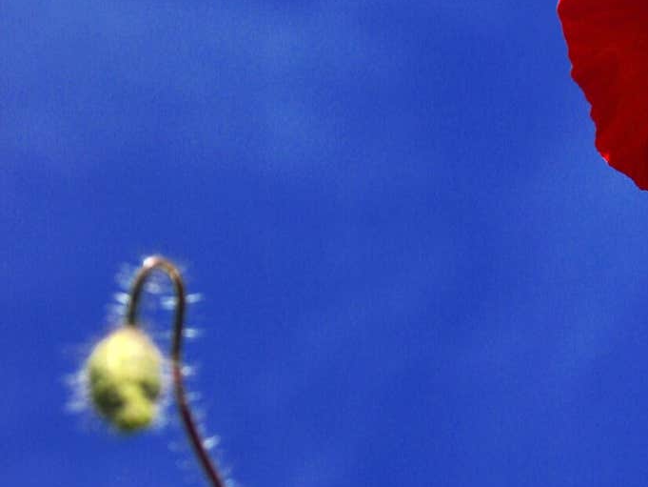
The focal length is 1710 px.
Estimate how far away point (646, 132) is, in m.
0.344
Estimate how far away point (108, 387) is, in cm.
27.0
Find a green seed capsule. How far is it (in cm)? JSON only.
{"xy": [126, 378], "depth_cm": 27.0}
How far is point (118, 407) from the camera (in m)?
0.270
